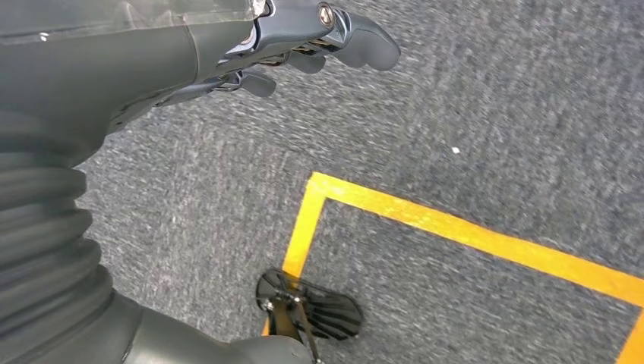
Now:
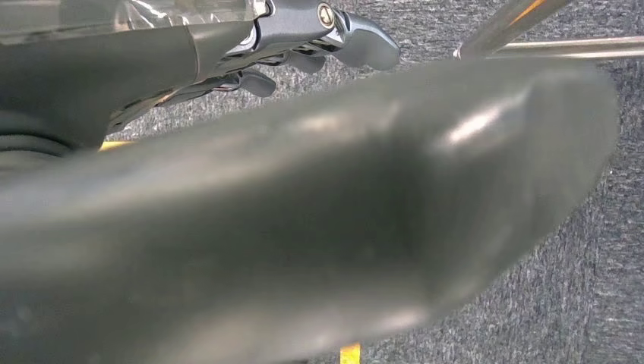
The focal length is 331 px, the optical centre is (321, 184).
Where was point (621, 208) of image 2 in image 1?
out of view
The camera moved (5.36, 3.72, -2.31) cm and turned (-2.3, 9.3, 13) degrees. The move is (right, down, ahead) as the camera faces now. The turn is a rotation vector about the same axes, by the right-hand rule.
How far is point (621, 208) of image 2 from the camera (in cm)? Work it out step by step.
Same point in image 1: out of view, so can't triangulate
Depth by eye ≈ 39.5 cm
